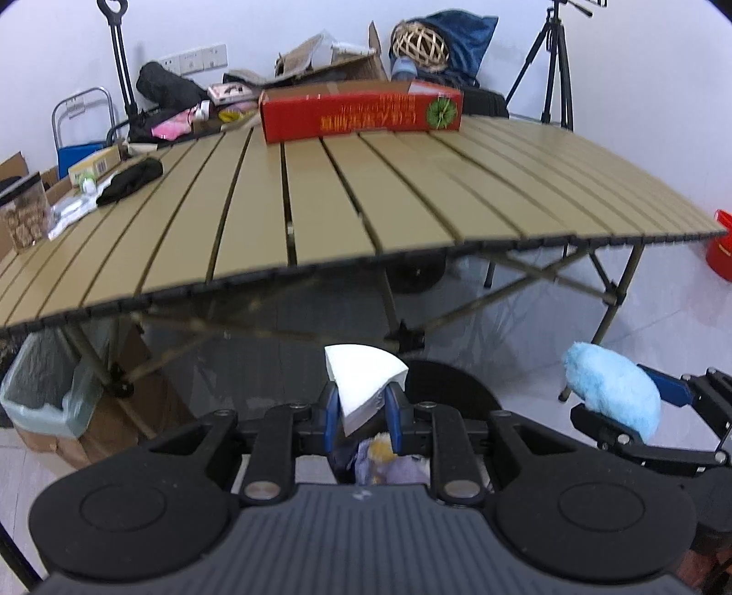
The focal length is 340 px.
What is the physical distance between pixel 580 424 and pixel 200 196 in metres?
0.40

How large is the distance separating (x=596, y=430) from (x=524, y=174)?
325 millimetres

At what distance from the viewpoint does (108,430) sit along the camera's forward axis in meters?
0.36

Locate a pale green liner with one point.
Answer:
(41, 389)

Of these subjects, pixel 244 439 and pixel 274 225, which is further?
pixel 274 225

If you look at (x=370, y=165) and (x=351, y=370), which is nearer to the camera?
(x=351, y=370)

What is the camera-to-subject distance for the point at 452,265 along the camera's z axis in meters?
1.02

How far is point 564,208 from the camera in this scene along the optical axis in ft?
0.98

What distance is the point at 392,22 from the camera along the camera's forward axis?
3.000 ft

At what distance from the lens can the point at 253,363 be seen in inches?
30.97

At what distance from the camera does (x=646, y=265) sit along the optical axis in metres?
1.08

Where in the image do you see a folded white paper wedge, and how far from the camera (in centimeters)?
(364, 382), 15.2 centimeters

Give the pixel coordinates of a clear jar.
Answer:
[23, 218]

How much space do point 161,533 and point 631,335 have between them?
1143 millimetres

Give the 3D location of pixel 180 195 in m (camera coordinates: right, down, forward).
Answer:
(-0.214, -0.130, 0.341)

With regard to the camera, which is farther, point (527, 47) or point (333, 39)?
point (527, 47)

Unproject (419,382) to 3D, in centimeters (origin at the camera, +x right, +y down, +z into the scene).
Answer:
(7.7, 10.6, 46.9)

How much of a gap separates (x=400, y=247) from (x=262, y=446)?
18.2cm

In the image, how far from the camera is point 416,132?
1.679ft

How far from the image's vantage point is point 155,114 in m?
0.71
